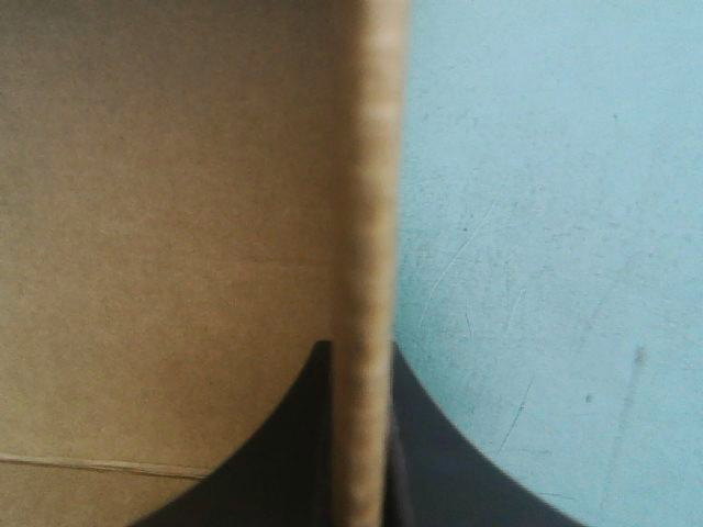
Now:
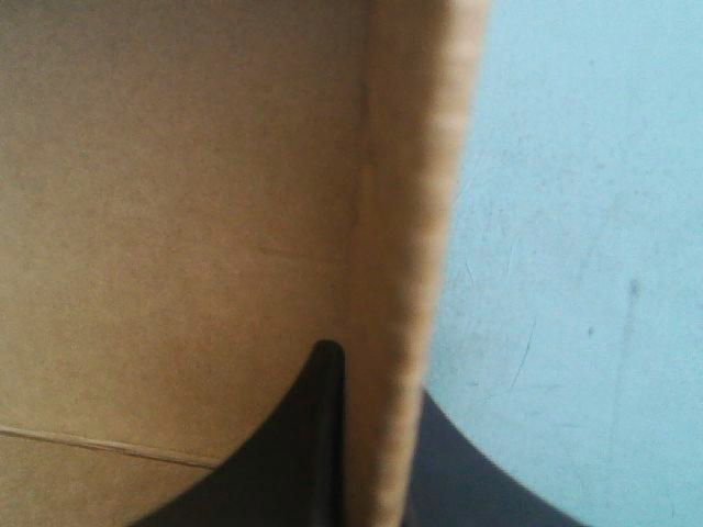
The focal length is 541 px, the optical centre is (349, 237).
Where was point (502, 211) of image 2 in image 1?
[507, 263]
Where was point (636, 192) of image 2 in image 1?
[651, 256]
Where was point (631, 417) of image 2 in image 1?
[623, 493]
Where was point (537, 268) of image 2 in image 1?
[538, 326]
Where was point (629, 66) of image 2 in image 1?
[656, 123]
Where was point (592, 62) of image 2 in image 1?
[616, 116]
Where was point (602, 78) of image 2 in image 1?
[625, 134]
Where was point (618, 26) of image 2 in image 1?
[647, 81]
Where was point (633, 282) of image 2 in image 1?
[639, 350]
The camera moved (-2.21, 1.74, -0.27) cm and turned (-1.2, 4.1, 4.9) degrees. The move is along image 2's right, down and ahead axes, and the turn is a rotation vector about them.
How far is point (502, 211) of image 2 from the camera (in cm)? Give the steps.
In image 1: (507, 263)
Lens distortion: small
Corrected for the turn = (507, 263) rotated by (1.2, -4.1, -4.9) degrees = (467, 240)
Shift in x = 467 − 502 = -35 px
Pixels from centre = 467 − 349 = 118 px
Depth = (focal length × move right − pixels from centre × move ahead) / shift = (541 × (-2.21) − 118 × (-0.27)) / (-35) = (-1195.61 − (-31.86)) / (-35) = -1163.75 / (-35) = 33.2 cm
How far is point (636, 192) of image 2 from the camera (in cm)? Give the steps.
In image 1: (651, 256)
Lens distortion: small
Corrected for the turn = (651, 256) rotated by (1.2, -4.1, -4.9) degrees = (602, 221)
Shift in x = 602 − 636 = -34 px
Pixels from centre = 602 − 349 = 253 px
Depth = (focal length × move right − pixels from centre × move ahead) / shift = (541 × (-2.21) − 253 × (-0.27)) / (-34) = (-1195.61 − (-68.31)) / (-34) = -1127.3 / (-34) = 33.2 cm
